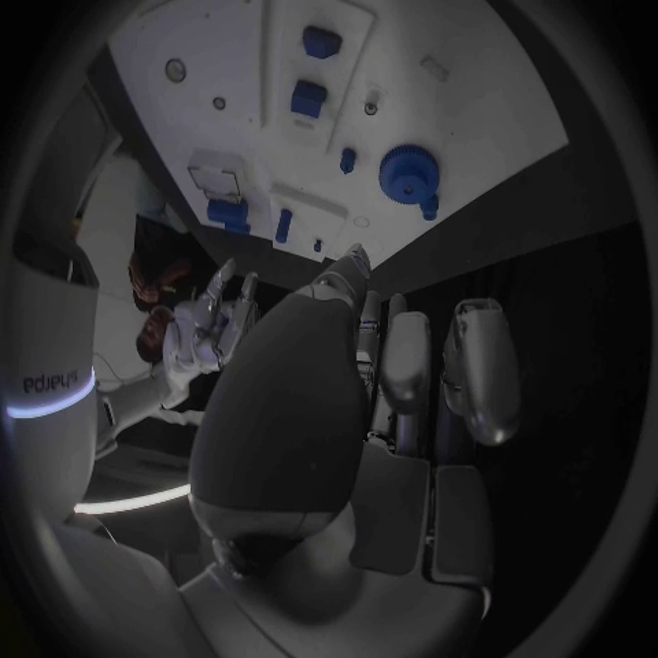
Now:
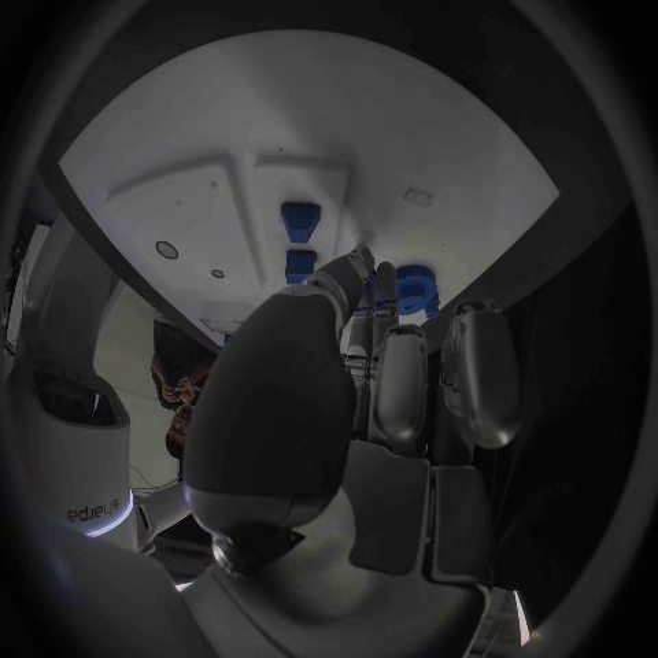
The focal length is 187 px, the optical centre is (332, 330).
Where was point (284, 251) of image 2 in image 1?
[294, 80]
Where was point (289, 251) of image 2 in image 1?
[300, 81]
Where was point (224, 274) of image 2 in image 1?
[225, 105]
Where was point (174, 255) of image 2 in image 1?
[181, 77]
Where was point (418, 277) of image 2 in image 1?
[423, 158]
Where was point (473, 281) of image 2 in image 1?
[475, 199]
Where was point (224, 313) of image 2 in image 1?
[214, 161]
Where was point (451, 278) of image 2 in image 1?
[454, 183]
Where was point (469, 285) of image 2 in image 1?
[470, 203]
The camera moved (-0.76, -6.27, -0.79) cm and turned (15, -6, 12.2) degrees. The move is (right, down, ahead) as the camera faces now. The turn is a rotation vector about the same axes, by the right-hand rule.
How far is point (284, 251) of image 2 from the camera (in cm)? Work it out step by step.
Match in image 1: (294, 80)
Lens distortion: too large to triangulate
Estimated depth ≈ 13.5 cm
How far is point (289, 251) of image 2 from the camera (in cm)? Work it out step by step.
Match in image 1: (300, 81)
Lens distortion: too large to triangulate
Estimated depth ≈ 13.4 cm
